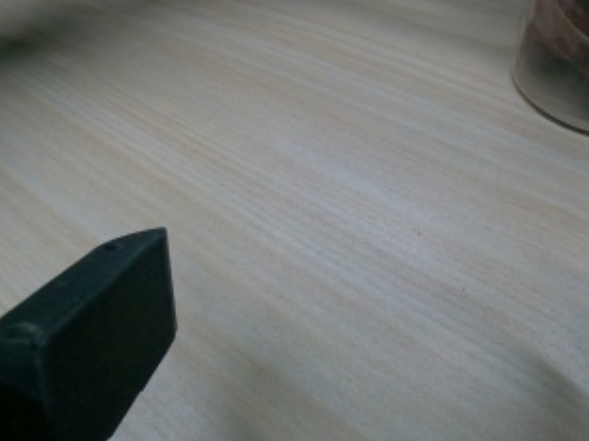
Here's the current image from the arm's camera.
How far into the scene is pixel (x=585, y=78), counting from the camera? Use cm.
That's 12.8 cm.

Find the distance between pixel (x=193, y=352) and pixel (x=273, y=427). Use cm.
It's about 2.7 cm.

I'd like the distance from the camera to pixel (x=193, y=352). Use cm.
The camera is 11.8 cm from pixel (x=193, y=352).

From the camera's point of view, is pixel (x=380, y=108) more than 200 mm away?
no

